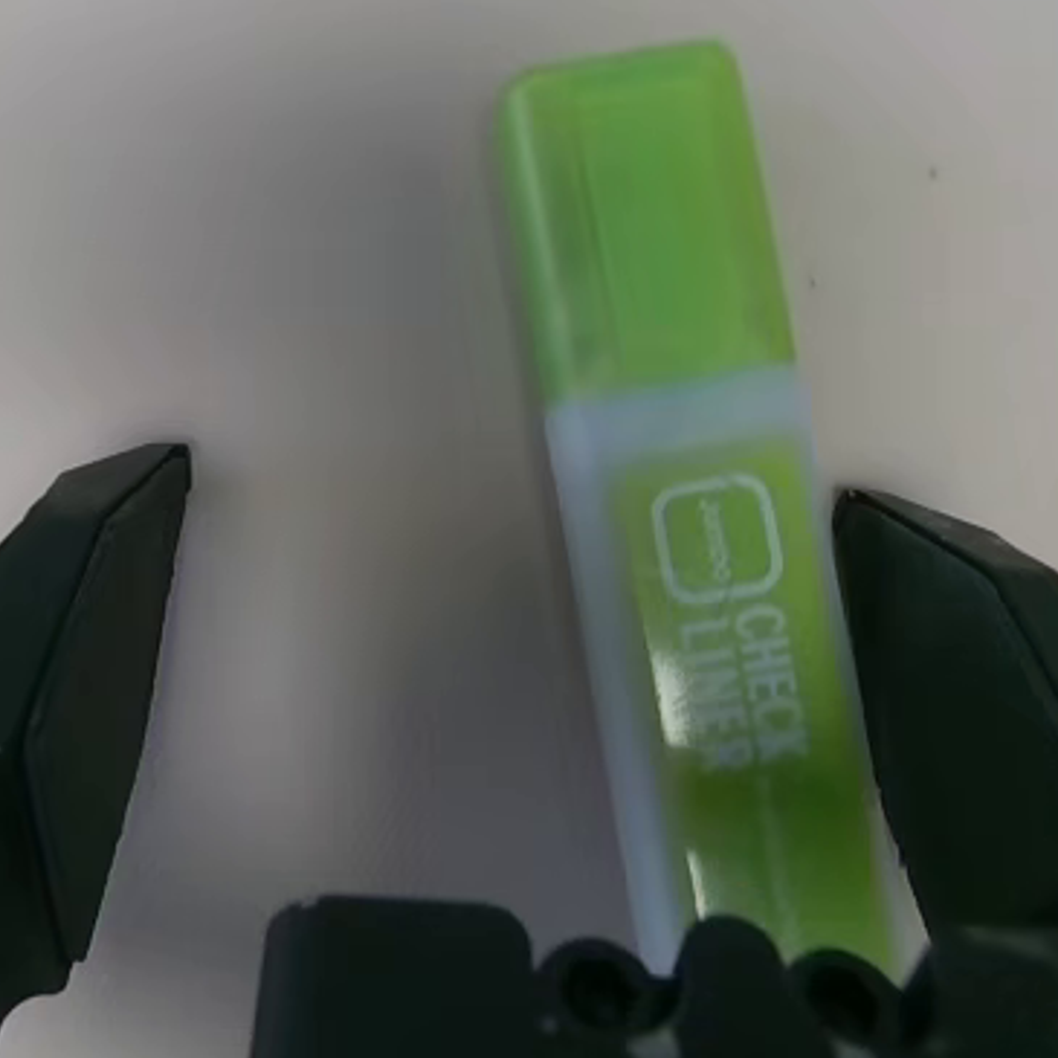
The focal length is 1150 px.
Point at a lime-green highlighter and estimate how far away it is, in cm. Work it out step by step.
Pixel: (676, 427)
Opposite edges: (568, 542), (822, 496)
Size in pixels = √((822 − 568)² + (542 − 496)²) = 258 px
Physical size ≈ 2.4 cm
Distance = focal length × physical size / size in pixels = 1150 × 2.4 / 258 = 10.7 cm
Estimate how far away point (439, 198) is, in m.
0.124
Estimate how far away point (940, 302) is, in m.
0.121
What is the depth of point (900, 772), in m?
0.107
